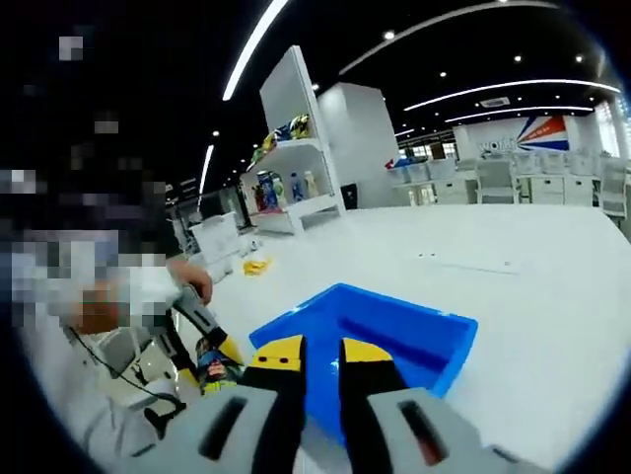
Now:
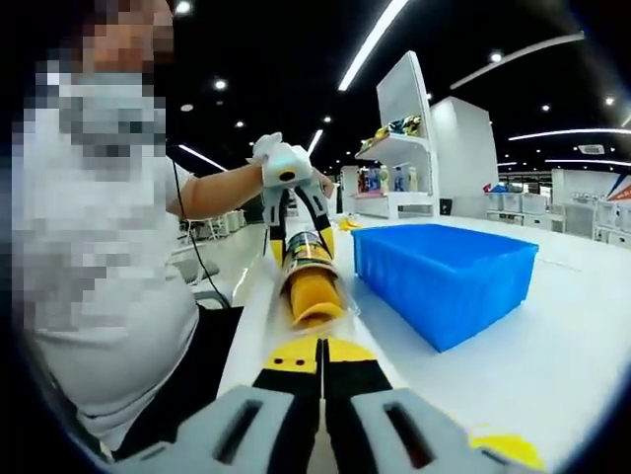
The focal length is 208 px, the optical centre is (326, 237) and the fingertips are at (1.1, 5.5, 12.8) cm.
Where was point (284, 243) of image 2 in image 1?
[192, 364]
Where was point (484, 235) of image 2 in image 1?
[412, 312]
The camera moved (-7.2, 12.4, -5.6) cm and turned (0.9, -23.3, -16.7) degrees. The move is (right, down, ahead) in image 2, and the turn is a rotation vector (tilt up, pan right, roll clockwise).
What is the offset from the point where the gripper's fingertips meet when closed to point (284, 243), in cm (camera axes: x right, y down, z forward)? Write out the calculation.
Same point in image 1: (192, 364)
Lens distortion: too large to triangulate
Depth ≈ 32.3 cm
Right of the camera = (x - centre x) × depth / focal length = (284 - 326) × 32.3 / 208 = -6.5 cm
Down from the camera = (y - centre y) × depth / focal length = (243 - 237) × 32.3 / 208 = 0.9 cm
From the fingertips = (right, down, depth) - fingertips = (-6.5, 0.9, 32.3) - (1.1, 5.5, 12.8) = (-7.6, -4.6, 19.5) cm
Would the fingertips close on that exact spot? no
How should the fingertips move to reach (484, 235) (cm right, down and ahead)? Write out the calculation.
Same point in image 1: (412, 312)
Lens distortion: too large to triangulate
Depth ≈ 23.0 cm
Right of the camera ≈ 22.1 cm
Down from the camera ≈ -0.3 cm
From the fingertips = (right, down, depth) - fingertips = (22.1, -0.3, 23.0) - (1.1, 5.5, 12.8) = (21.0, -5.8, 10.2) cm
Would the fingertips close on that exact spot? no
